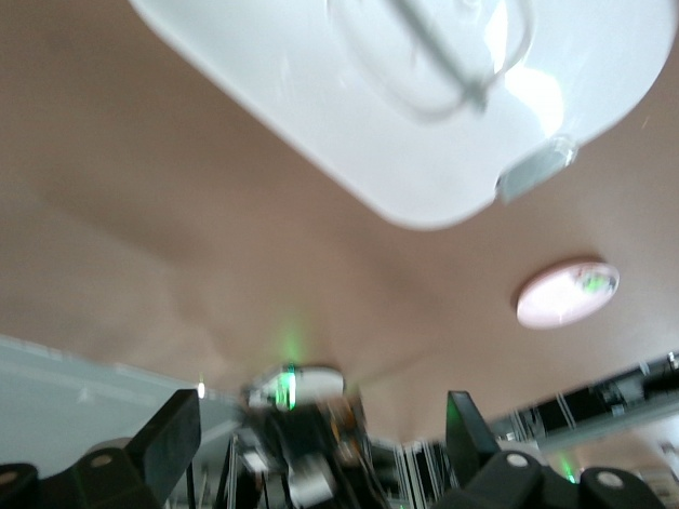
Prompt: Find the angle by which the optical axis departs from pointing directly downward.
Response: around 49 deg

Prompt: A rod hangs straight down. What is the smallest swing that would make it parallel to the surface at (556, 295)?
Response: around 90 deg

